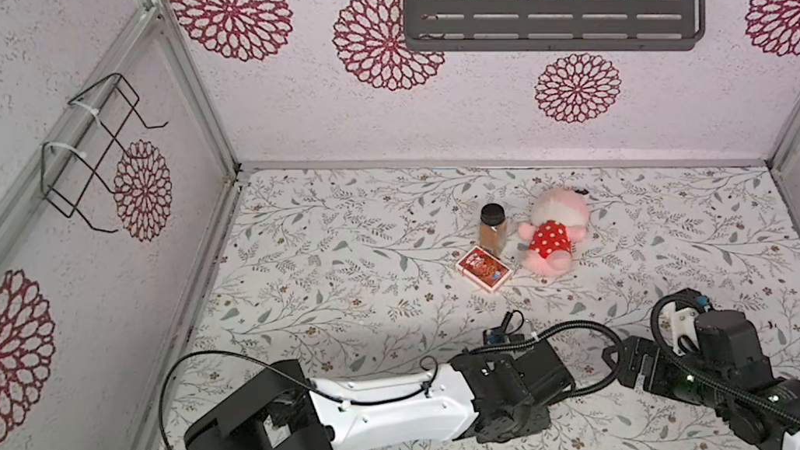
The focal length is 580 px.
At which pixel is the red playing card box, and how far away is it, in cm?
(489, 272), 104.6 cm
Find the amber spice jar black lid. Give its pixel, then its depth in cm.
(492, 224), 102.6 cm
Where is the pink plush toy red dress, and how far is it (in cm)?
(560, 218), 106.6 cm
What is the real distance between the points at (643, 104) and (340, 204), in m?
0.648
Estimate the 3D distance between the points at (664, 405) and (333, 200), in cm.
72.8
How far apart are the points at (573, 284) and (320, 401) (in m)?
0.650
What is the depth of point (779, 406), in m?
0.595
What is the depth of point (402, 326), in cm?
99.2
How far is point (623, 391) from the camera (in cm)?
91.9
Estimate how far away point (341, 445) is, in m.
0.474
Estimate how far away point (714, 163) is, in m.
1.271
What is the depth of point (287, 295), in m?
1.033
